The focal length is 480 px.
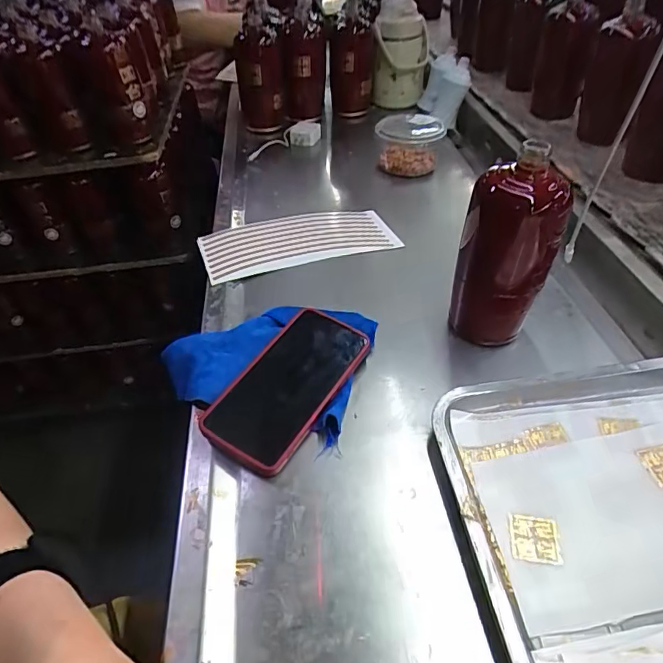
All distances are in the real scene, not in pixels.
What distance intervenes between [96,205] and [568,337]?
822mm

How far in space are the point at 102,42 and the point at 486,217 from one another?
0.675m

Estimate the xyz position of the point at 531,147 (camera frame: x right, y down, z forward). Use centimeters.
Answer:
(16.7, -15.4, 40.3)

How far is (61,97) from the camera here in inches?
31.36

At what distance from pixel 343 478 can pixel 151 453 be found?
102.1cm

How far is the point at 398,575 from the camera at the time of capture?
1.088 ft

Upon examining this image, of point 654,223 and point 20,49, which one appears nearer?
point 654,223

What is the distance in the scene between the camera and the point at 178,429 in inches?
48.53

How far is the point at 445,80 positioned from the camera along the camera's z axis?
1.002 m

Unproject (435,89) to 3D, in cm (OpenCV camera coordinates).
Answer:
(22.2, -51.7, 102.8)

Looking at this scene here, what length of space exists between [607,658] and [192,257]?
865 millimetres

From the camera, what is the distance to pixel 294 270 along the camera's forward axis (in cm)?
62.9

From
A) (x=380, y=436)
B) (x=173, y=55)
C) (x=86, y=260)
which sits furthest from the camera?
(x=173, y=55)

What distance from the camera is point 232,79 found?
110.5 cm

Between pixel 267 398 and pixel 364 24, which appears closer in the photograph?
pixel 267 398

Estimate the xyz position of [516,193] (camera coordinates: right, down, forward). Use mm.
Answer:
(156, -116, 406)

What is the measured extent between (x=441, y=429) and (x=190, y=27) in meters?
1.457

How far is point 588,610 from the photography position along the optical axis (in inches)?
12.21

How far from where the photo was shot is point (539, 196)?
0.401 meters

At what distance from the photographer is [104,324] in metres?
1.083

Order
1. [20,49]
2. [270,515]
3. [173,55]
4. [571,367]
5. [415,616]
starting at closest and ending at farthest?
1. [415,616]
2. [270,515]
3. [571,367]
4. [20,49]
5. [173,55]

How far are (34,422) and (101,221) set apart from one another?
635 millimetres

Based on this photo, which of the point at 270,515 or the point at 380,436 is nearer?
the point at 270,515
